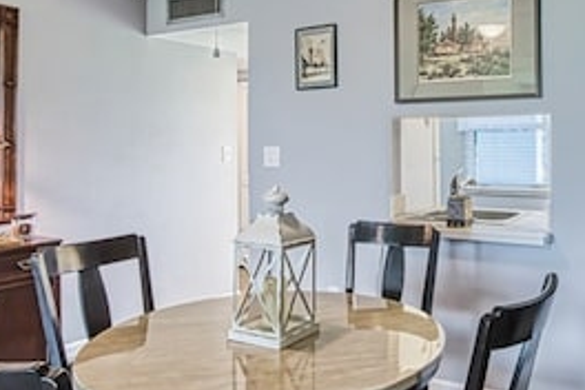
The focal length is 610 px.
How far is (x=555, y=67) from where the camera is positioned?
2727 millimetres

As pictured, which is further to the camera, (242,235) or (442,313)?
(442,313)

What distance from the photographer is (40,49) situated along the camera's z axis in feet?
13.4

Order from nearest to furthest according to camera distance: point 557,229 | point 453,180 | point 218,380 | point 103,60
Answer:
point 218,380, point 557,229, point 453,180, point 103,60

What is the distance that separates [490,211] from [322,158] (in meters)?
1.08

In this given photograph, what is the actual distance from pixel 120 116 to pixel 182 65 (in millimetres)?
644

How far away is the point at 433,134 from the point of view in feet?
12.4

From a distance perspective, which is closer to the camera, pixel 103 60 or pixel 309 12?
pixel 309 12

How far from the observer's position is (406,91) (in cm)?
327

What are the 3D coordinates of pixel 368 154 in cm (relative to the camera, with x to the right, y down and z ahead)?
(45, -24, 348)

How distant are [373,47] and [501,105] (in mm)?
851

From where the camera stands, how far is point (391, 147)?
339 centimetres

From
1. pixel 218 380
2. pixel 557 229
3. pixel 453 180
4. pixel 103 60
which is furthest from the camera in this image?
pixel 103 60

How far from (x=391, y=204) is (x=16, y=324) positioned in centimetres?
199

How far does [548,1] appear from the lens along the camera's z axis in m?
2.72

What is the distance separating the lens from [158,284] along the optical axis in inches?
192

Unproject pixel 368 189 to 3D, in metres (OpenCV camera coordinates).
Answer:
(0.46, -0.04, 3.50)

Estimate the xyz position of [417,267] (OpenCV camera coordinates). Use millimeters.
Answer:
(702, 390, 3329)

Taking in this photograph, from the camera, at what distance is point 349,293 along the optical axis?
2.38 metres

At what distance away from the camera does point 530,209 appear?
3585mm

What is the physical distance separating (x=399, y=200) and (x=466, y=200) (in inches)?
14.8

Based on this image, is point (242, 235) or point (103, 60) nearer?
point (242, 235)

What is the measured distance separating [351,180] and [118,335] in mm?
1829
